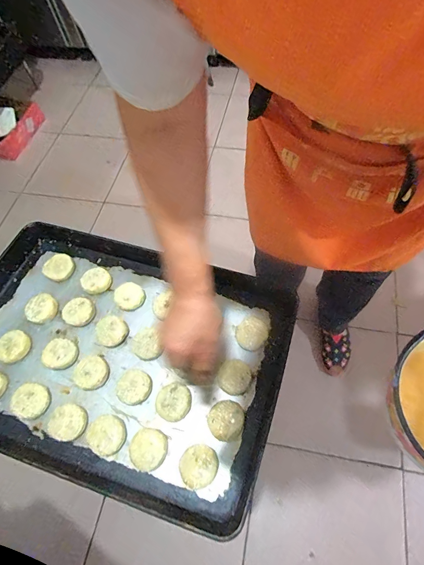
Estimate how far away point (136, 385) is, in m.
0.555
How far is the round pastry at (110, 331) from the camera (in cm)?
61.3
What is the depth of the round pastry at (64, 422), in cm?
53.7
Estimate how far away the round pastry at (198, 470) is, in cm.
50.6
